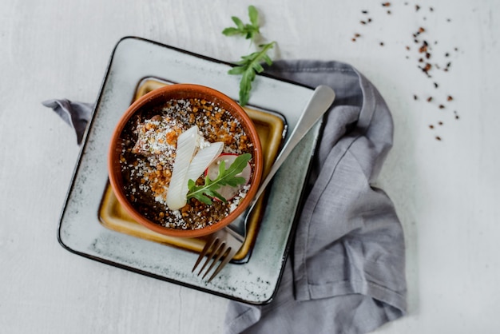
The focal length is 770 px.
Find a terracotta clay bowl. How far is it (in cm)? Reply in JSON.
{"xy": [157, 105], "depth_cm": 64.6}
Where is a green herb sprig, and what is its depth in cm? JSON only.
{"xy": [251, 58], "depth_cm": 69.5}
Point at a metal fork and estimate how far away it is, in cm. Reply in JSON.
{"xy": [238, 228], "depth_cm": 67.6}
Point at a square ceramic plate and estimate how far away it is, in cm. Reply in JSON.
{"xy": [161, 255], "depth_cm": 67.6}
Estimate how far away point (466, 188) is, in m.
0.756
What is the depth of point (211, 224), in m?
0.634
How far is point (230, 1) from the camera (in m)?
0.743
